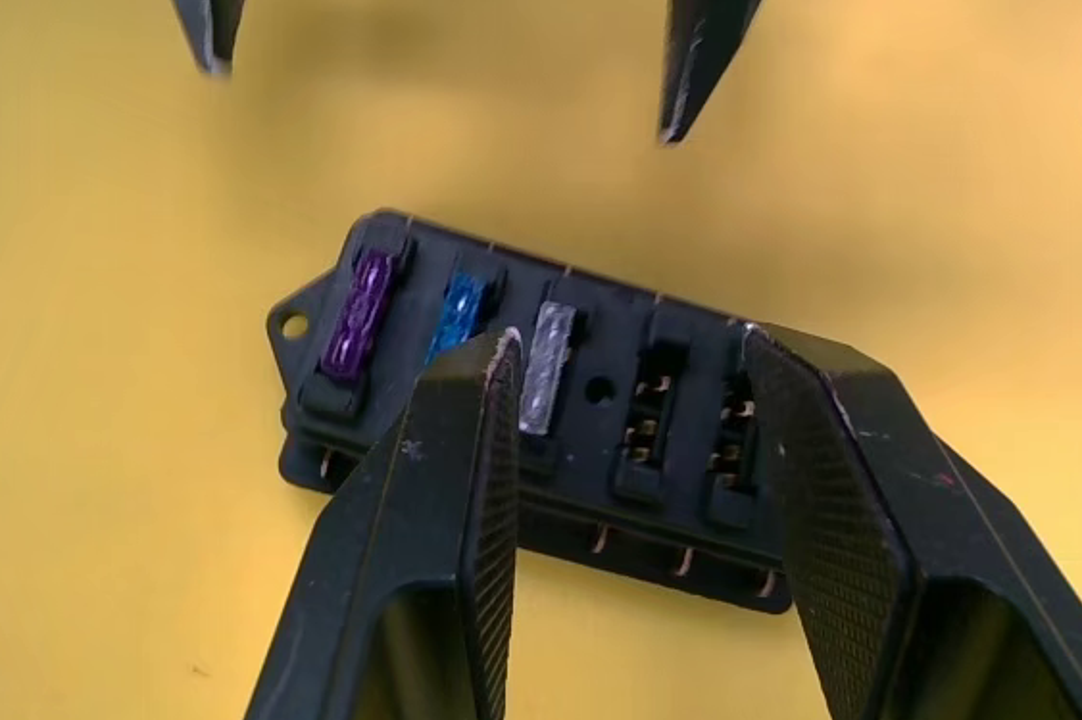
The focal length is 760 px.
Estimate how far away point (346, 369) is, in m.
0.124
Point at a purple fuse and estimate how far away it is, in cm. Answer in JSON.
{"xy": [350, 344], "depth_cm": 12.5}
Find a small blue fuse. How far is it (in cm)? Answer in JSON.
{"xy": [552, 335], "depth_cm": 13.1}
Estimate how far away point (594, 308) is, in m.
0.136
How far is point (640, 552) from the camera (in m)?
0.133
